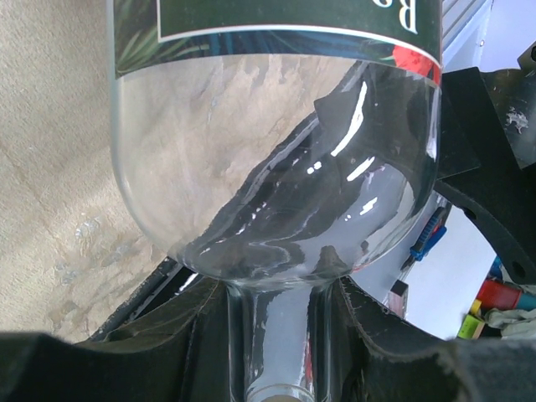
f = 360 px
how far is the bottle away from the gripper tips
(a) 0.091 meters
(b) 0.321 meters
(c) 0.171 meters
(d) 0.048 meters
(a) 0.091 meters
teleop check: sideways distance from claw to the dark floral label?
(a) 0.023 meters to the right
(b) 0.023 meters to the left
(a) 0.023 meters to the right
